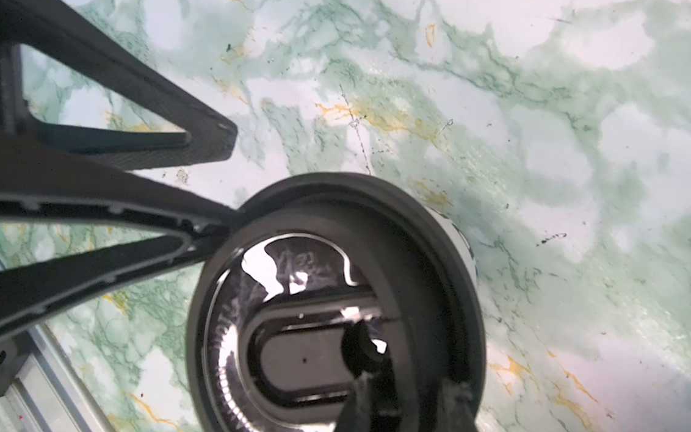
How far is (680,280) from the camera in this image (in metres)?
0.167

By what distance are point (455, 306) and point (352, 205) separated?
0.118 ft

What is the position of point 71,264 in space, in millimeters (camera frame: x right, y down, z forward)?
(-70, 11, 119)

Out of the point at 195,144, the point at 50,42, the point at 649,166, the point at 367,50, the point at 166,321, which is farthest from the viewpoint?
the point at 166,321

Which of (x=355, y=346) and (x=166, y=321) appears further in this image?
(x=166, y=321)

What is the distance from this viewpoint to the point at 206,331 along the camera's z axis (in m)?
0.121

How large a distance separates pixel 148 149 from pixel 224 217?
0.047 m

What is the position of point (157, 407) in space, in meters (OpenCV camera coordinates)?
(-0.119, 0.115, 0.300)

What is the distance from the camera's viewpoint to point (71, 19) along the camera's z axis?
11.9cm

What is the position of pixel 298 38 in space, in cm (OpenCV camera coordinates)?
(-2.7, -10.1, 24.3)

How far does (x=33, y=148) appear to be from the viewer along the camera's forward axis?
9.3cm

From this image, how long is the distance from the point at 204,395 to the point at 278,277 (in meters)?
0.037

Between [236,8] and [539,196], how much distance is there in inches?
8.39

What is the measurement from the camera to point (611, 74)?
173 millimetres

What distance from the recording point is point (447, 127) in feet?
0.682

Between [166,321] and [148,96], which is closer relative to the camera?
[148,96]

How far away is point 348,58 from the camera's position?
23.0cm

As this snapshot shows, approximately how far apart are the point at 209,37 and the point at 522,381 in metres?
0.266

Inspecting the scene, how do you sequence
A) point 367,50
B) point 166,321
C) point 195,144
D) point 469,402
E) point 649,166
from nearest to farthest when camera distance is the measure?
1. point 469,402
2. point 195,144
3. point 649,166
4. point 367,50
5. point 166,321

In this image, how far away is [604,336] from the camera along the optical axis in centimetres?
18.2

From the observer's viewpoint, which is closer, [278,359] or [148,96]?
[278,359]

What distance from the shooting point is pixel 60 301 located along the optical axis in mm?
119
